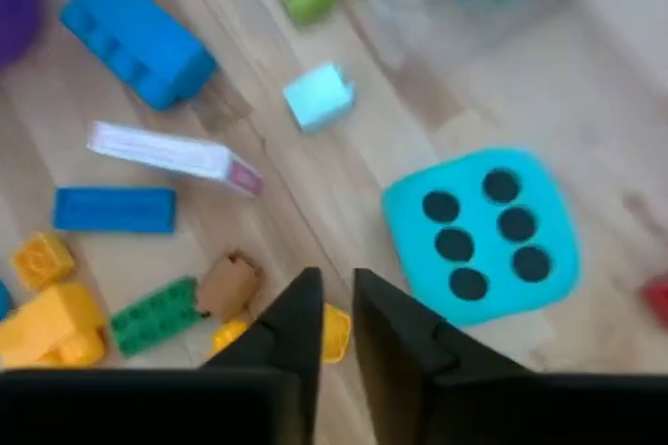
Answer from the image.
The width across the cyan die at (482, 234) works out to 8 cm.
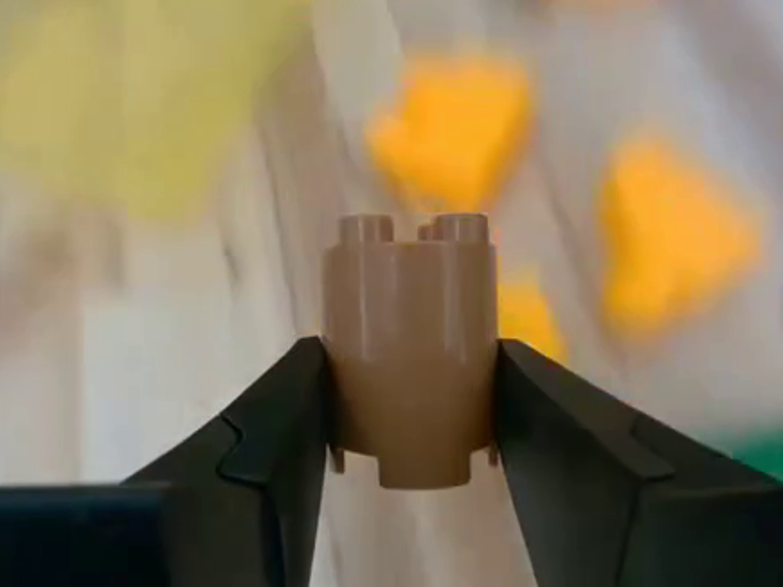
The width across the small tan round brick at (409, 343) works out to 3 cm.
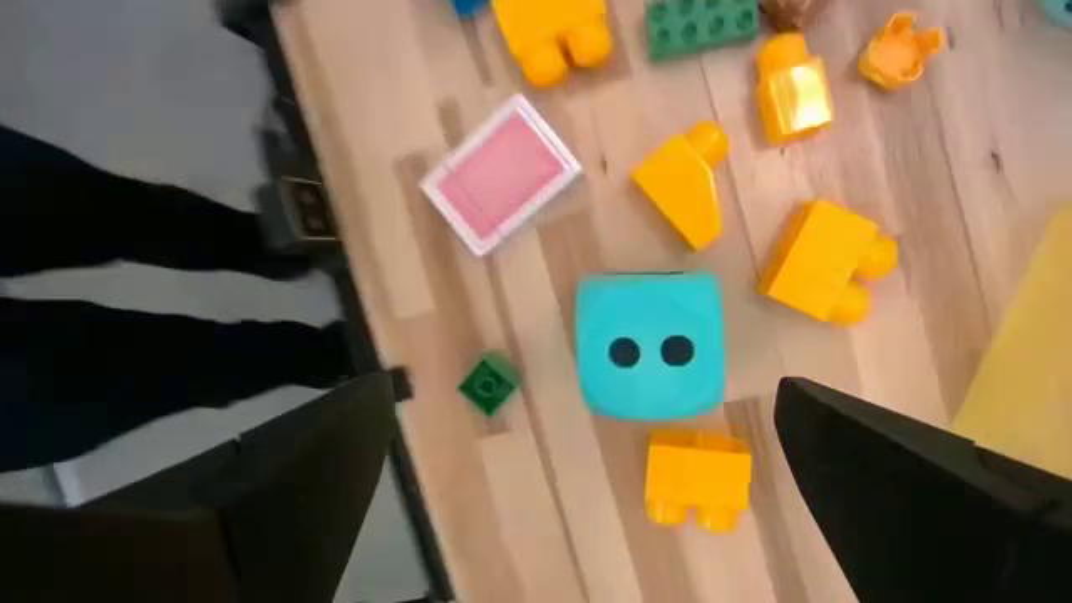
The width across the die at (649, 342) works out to 8 cm.
